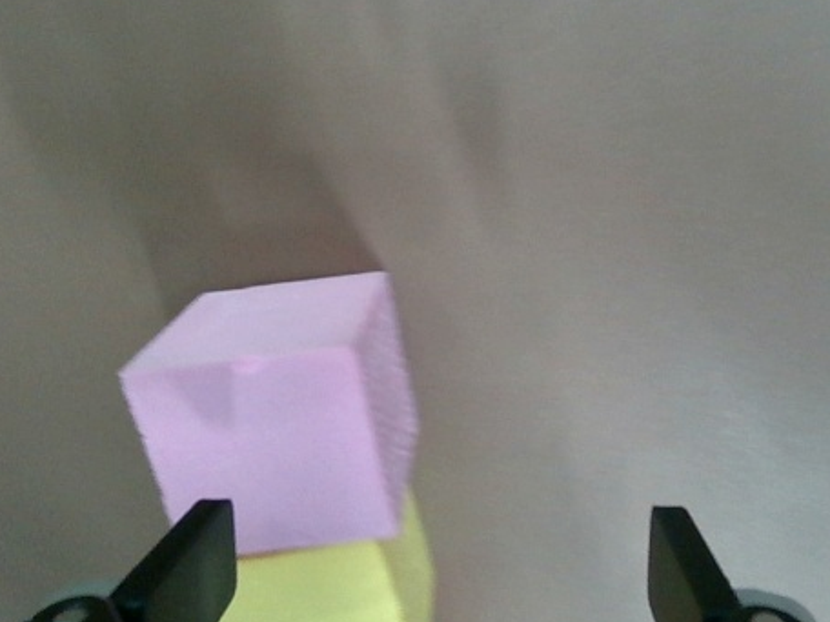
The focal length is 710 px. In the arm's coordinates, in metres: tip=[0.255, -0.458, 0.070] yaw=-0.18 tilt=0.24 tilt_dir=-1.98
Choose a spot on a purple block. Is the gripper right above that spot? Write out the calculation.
Purple block: at (270, 399)
Spot straight below the gripper: (470, 383)
Offset right in the picture ≈ -0.046 m
Offset up in the picture ≈ 0.024 m (as if seen from straight overhead; perspective puts the point's pixel below the landing spot)
Picture right, in the arm's axes = (cos(yaw), sin(yaw)) = (cos(-0.18), sin(-0.18)) = (0.984, -0.179)
Picture up, in the arm's axes = (-sin(yaw), cos(yaw)) = (0.179, 0.984)
Move = offset right · picture right + offset up · picture up = -0.046 · (0.984, -0.179) + 0.024 · (0.179, 0.984) = (-0.041, 0.032) m
Goal = tip + move = (0.255, -0.458) + (-0.041, 0.032) = (0.214, -0.426) m
Length of the move = √((-0.041)² + 0.032²) = 0.052 m
Lined up (within 0.02 m)? 0.052 ≥ 0.02, so no
